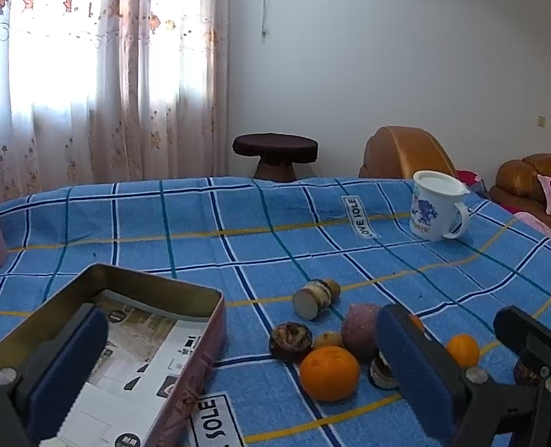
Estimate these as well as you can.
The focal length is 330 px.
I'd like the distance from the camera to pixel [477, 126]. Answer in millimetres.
2245 millimetres, roughly.
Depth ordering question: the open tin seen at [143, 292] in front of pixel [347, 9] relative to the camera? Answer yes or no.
yes
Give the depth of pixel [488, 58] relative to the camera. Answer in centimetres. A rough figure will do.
200 centimetres.
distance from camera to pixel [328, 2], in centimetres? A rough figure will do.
It's roughly 213 centimetres from the lens.
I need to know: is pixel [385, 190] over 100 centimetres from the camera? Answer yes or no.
no
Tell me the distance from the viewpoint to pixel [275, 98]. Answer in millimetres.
2516 millimetres.
